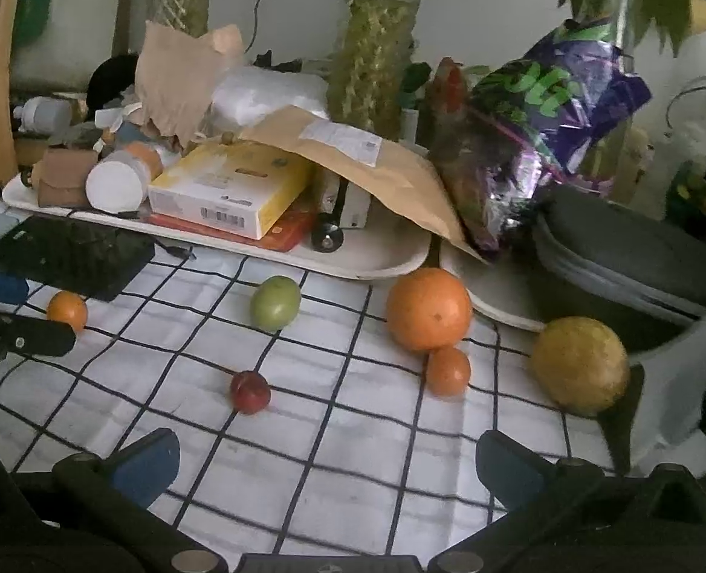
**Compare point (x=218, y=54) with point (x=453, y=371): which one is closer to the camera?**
point (x=453, y=371)

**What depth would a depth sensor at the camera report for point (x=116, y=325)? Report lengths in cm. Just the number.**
26.2

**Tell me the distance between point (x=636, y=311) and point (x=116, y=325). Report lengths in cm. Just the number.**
33.2

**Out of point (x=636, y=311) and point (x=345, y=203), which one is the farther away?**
point (x=345, y=203)

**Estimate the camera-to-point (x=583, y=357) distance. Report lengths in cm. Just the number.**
23.4

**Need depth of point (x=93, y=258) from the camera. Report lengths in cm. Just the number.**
29.8

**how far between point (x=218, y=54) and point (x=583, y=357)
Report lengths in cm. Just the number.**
43.2

